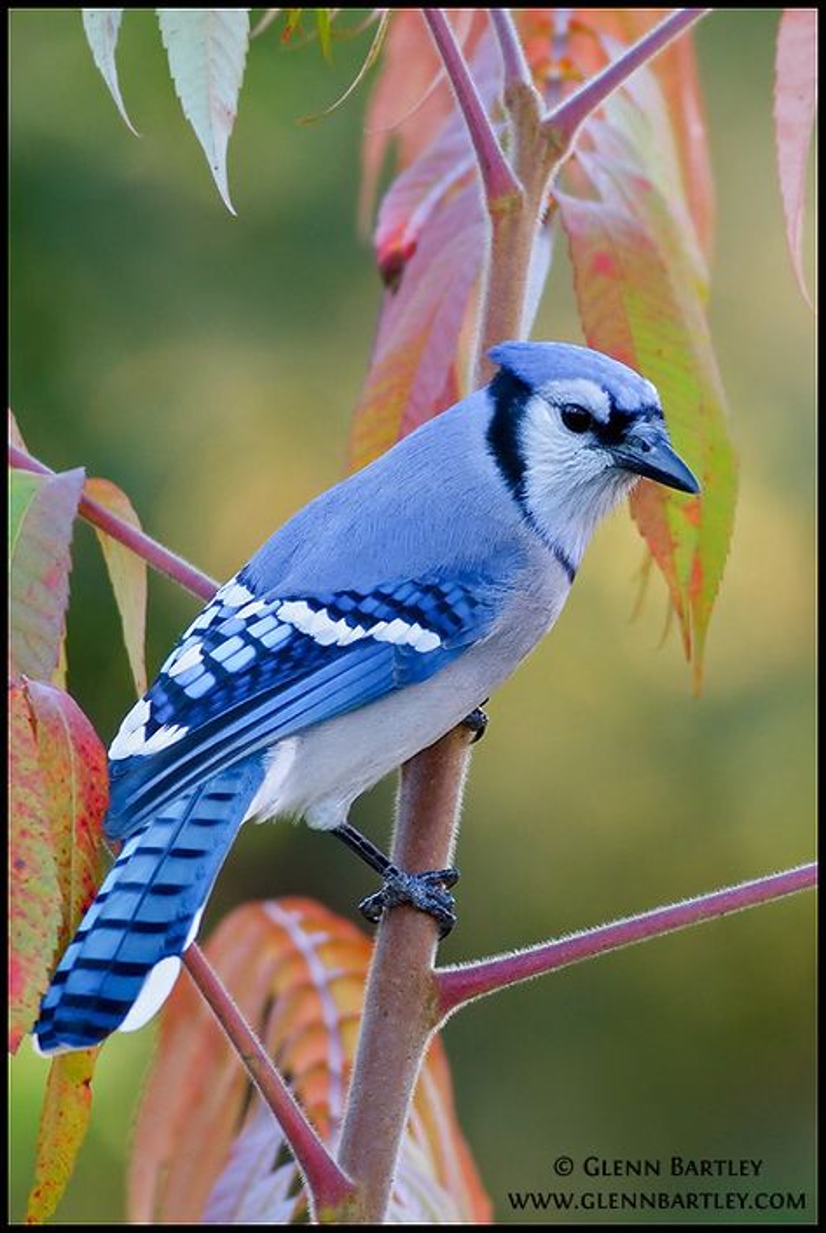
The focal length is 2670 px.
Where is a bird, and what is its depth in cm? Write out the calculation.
Pixel: (353, 655)
Edge pixels: (34, 1033), (615, 362)
Size in the image = sqrt((615 - 34)^2 + (1033 - 362)^2) = 888 px
True size ≈ 25.4 cm
Distance = focal length * true size / size in the image = 2670 * 25.4 / 888 = 76.4 cm
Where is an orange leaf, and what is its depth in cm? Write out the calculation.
Pixel: (657, 332)
Edge pixels: (615, 96), (699, 683)
Size in the image = sqrt((699 - 615)^2 + (683 - 96)^2) = 593 px
True size ≈ 16.1 cm
Distance = focal length * true size / size in the image = 2670 * 16.1 / 593 = 72.5 cm
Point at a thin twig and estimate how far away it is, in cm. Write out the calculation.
Pixel: (400, 982)
Edge pixels: (358, 1223), (453, 730)
Size in the image = sqrt((453 - 358)^2 + (1223 - 730)^2) = 502 px
True size ≈ 12.4 cm
Distance = focal length * true size / size in the image = 2670 * 12.4 / 502 = 66.0 cm
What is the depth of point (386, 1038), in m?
0.658
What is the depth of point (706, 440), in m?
0.730
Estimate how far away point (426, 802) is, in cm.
70.1
